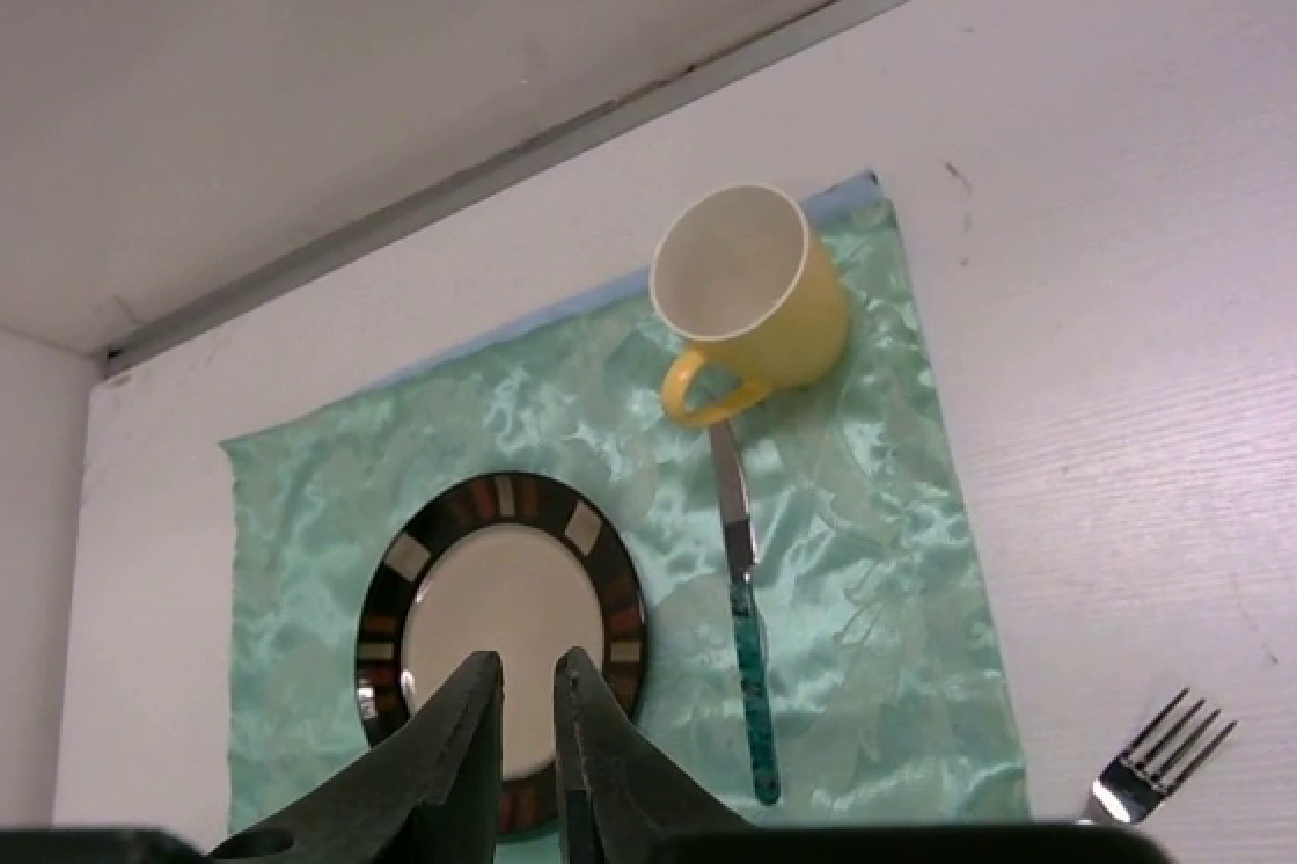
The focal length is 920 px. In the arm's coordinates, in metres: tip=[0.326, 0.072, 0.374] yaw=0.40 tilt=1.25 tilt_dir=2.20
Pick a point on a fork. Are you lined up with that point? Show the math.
Fork: pixel (1140, 779)
Going straight down, the gripper lands at: (972, 764)
Gap right in the picture ≈ 0.066 m
Gap up in the picture ≈ -0.009 m
Picture right, in the arm's axes = (cos(yaw), sin(yaw)) = (cos(0.40), sin(0.40)) = (0.921, 0.389)
Picture up, in the arm's axes = (-sin(yaw), cos(yaw)) = (-0.389, 0.921)
Move = gap right × picture right + gap up × picture up = 0.066 × (0.921, 0.389) + (-0.009) × (-0.389, 0.921) = (0.064, 0.017) m
Goal = tip + move = (0.326, 0.072) + (0.064, 0.017) = (0.390, 0.089) m
Distance to move = √(0.064² + 0.017²) = 0.066 m
Lined up (within 0.02 m)? 0.066 ≥ 0.02, so no
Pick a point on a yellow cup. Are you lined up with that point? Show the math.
Yellow cup: pixel (744, 281)
Going straight down, the gripper lands at: (972, 764)
Gap right in the picture ≈ -0.064 m
Gap up in the picture ≈ 0.241 m
Picture right, in the arm's axes = (cos(yaw), sin(yaw)) = (cos(0.40), sin(0.40)) = (0.921, 0.389)
Picture up, in the arm's axes = (-sin(yaw), cos(yaw)) = (-0.389, 0.921)
Move = gap right × picture right + gap up × picture up = -0.064 × (0.921, 0.389) + 0.241 × (-0.389, 0.921) = (-0.153, 0.197) m
Goal = tip + move = (0.326, 0.072) + (-0.153, 0.197) = (0.173, 0.269) m
Distance to move = √((-0.153)² + 0.197²) = 0.249 m
Lined up (within 0.02 m)? 0.249 ≥ 0.02, so no
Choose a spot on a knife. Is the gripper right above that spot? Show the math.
Knife: pixel (737, 536)
Going straight down, the gripper lands at: (972, 764)
Gap right in the picture ≈ -0.104 m
Gap up in the picture ≈ 0.128 m
Picture right, in the arm's axes = (cos(yaw), sin(yaw)) = (cos(0.40), sin(0.40)) = (0.921, 0.389)
Picture up, in the arm's axes = (-sin(yaw), cos(yaw)) = (-0.389, 0.921)
Move = gap right × picture right + gap up × picture up = -0.104 × (0.921, 0.389) + 0.128 × (-0.389, 0.921) = (-0.146, 0.077) m
Goal = tip + move = (0.326, 0.072) + (-0.146, 0.077) = (0.180, 0.149) m
Distance to move = √((-0.146)² + 0.077²) = 0.165 m
Lined up (within 0.02 m)? 0.165 ≥ 0.02, so no
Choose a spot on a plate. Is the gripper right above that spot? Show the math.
Plate: pixel (513, 566)
Going straight down, the gripper lands at: (972, 764)
Gap right in the picture ≈ -0.253 m
Gap up in the picture ≈ 0.134 m
Picture right, in the arm's axes = (cos(yaw), sin(yaw)) = (cos(0.40), sin(0.40)) = (0.921, 0.389)
Picture up, in the arm's axes = (-sin(yaw), cos(yaw)) = (-0.389, 0.921)
Move = gap right × picture right + gap up × picture up = -0.253 × (0.921, 0.389) + 0.134 × (-0.389, 0.921) = (-0.285, 0.025) m
Goal = tip + move = (0.326, 0.072) + (-0.285, 0.025) = (0.041, 0.097) m
Distance to move = √((-0.285)² + 0.025²) = 0.286 m
Lined up (within 0.02 m)? 0.286 ≥ 0.02, so no
